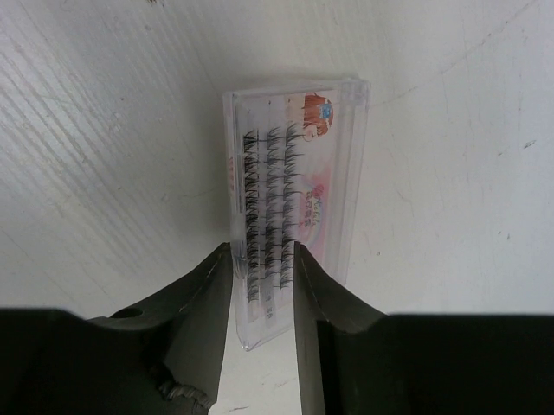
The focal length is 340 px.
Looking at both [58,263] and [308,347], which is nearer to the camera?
[308,347]

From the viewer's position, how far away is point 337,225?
17.0 cm

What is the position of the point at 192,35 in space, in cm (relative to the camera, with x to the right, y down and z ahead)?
(-3.0, -6.2, 11.7)

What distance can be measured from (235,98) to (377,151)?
0.235 feet

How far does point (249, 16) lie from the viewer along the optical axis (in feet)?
0.39

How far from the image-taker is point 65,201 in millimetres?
132

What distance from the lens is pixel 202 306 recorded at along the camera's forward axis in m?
0.08

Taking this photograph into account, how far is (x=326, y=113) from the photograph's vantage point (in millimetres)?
138

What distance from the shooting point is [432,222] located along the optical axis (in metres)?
0.19

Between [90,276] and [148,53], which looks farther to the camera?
[90,276]

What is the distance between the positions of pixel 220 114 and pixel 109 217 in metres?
0.06

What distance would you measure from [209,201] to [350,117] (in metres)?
0.07

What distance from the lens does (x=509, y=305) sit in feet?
0.83

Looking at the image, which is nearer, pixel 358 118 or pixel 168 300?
pixel 168 300

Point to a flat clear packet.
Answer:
[299, 164]

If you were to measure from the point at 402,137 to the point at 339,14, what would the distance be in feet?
0.20

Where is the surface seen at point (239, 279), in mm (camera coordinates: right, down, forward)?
(-17, 30, 154)

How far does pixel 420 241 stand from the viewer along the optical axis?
0.19 meters
